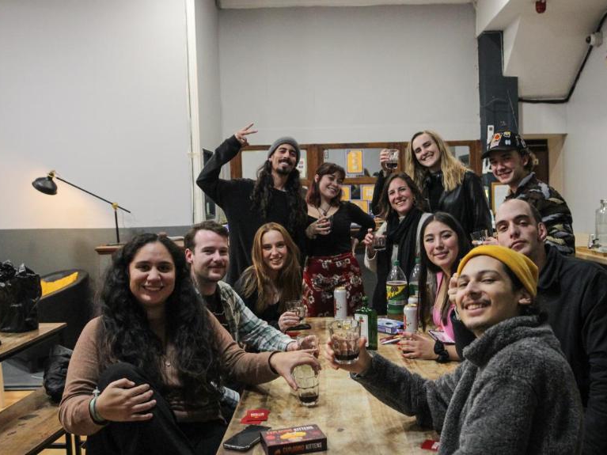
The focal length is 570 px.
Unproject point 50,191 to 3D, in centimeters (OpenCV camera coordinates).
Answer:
(-237, -33, 546)

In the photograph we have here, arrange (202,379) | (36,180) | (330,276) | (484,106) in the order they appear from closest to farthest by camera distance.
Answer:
(202,379)
(330,276)
(36,180)
(484,106)

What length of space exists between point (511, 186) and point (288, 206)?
1340 mm

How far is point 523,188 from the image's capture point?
2.73 metres

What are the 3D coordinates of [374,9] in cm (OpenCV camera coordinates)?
(91, -277, 716)

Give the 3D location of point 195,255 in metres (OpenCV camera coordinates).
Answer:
(-0.47, 0.12, 2.50)

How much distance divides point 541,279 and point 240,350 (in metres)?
1.12

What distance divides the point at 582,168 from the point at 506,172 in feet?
15.5

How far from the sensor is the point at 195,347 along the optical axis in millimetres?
2037

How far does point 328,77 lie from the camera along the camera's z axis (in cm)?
724

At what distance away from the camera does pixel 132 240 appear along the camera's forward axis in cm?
212

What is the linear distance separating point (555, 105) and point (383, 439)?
6.71 metres

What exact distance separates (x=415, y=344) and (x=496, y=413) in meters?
0.97

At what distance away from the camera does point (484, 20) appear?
22.1 ft

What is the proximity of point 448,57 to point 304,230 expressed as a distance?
4.58m

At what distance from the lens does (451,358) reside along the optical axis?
80.2 inches

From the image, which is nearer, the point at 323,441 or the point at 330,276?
the point at 323,441

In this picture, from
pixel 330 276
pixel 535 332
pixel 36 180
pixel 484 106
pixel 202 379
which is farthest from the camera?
pixel 484 106

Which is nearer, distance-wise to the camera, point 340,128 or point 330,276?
point 330,276

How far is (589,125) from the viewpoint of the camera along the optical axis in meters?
6.61

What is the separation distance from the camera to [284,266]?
2.97 m

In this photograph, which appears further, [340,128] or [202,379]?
[340,128]

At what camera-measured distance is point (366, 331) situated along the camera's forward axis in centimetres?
227
